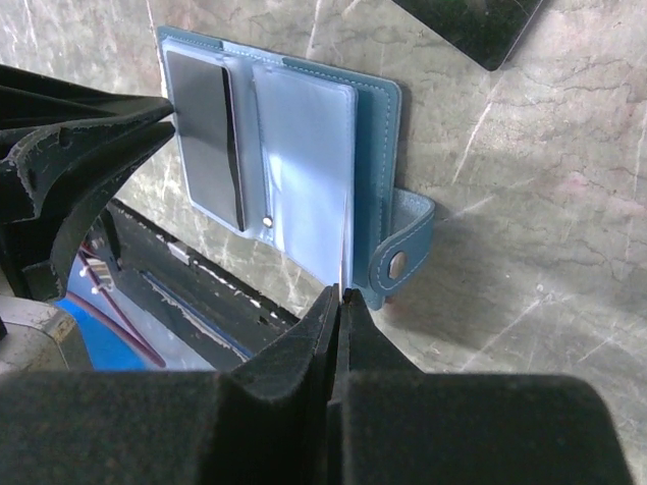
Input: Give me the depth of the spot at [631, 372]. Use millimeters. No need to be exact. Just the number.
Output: 137
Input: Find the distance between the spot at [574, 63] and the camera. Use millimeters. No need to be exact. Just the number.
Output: 112
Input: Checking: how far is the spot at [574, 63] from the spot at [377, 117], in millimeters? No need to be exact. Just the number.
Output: 68
